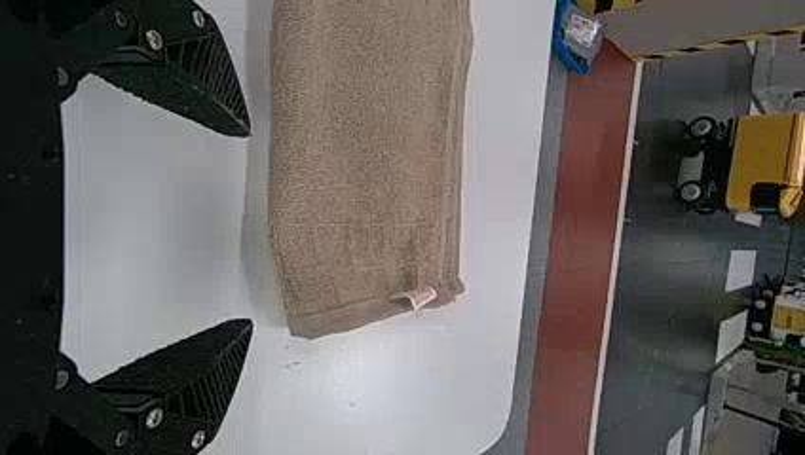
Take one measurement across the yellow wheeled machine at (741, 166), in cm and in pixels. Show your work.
True size ≈ 72.6 cm
Edges: (741, 118), (741, 211)
Size in pixels = 211 − 118 = 93 px
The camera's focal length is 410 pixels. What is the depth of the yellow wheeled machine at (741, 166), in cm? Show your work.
Distance from the camera = focal length × true size ÷ size in pixels = 410 × 72.6 ÷ 93 = 320.1 cm
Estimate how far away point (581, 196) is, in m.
2.253
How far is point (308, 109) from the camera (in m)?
0.257
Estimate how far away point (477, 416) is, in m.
0.415
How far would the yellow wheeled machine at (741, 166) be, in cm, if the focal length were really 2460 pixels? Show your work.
Distance from the camera = focal length × true size ÷ size in pixels = 2460 × 72.6 ÷ 93 = 1920.4 cm
